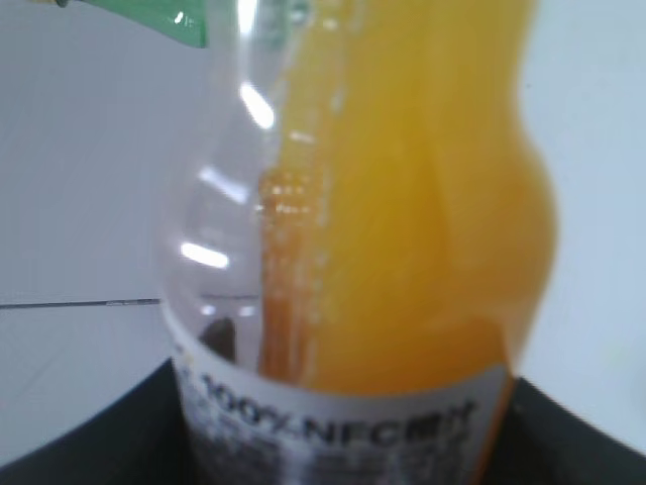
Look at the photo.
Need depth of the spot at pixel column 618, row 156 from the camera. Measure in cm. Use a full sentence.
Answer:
The spot at pixel column 618, row 156 sits 19.4 cm from the camera.
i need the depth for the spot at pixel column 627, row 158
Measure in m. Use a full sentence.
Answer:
From the lens, the spot at pixel column 627, row 158 is about 0.191 m away.
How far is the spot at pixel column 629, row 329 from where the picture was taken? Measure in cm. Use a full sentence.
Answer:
The spot at pixel column 629, row 329 appears at a camera distance of 18.5 cm.
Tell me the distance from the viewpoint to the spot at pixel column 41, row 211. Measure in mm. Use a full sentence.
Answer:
Seen from the camera, the spot at pixel column 41, row 211 lies at a depth of 389 mm.
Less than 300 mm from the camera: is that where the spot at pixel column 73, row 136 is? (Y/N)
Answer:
N
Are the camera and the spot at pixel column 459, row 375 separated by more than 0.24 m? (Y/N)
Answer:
N
